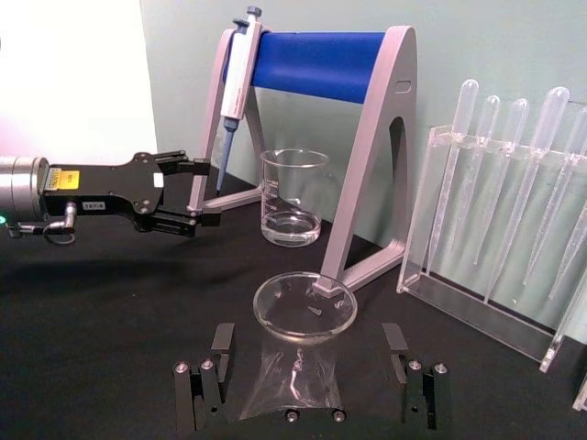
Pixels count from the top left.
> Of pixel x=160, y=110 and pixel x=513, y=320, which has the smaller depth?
pixel x=513, y=320
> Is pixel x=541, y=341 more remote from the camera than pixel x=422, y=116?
nope
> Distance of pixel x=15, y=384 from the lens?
about 10.9 inches
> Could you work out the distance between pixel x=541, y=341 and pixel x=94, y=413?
about 15.5 inches
